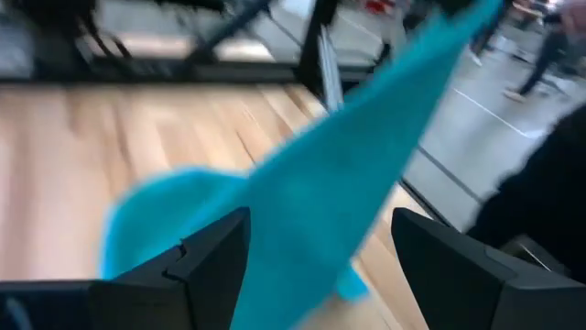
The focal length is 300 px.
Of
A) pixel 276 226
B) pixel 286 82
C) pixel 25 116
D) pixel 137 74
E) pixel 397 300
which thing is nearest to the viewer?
pixel 276 226

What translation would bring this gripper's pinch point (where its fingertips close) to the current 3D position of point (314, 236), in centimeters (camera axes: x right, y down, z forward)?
(-0.2, 1.0, 1.7)

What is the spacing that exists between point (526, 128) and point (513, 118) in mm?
163

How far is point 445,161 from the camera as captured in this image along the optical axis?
2169mm

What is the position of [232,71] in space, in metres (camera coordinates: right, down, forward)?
(-0.104, -0.158, 0.484)

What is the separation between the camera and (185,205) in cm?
26.8

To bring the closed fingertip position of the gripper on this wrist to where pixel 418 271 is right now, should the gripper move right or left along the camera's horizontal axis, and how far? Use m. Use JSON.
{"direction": "right", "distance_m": 0.027}

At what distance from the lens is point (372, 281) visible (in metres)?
0.27

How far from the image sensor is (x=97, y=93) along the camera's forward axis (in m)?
0.37

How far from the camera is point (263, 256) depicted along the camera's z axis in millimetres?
128

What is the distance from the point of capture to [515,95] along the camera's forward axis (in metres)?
3.49

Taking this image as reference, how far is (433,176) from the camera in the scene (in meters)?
2.02

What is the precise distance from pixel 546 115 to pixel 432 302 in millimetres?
4319

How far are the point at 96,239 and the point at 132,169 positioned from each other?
0.276 feet

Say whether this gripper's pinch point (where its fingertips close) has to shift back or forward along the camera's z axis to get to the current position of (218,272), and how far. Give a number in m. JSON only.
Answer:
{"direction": "back", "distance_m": 0.035}

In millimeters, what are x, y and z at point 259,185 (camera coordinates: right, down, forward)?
(-14, 7, 116)

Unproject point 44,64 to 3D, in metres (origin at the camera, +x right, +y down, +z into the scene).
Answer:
(-0.298, -0.123, 0.348)

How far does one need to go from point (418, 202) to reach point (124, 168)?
344 mm

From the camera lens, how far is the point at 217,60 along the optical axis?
0.48 metres

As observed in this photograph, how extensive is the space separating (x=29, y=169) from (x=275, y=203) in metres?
0.27

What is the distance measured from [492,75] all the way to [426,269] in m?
4.74

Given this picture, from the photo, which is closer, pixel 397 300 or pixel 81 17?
pixel 397 300

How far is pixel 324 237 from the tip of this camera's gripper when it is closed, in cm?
2.1

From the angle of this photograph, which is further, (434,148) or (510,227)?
(434,148)

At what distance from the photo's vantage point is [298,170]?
0.377ft

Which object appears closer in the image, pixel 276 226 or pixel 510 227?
pixel 276 226

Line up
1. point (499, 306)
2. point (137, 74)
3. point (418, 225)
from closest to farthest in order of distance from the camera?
point (499, 306) → point (418, 225) → point (137, 74)
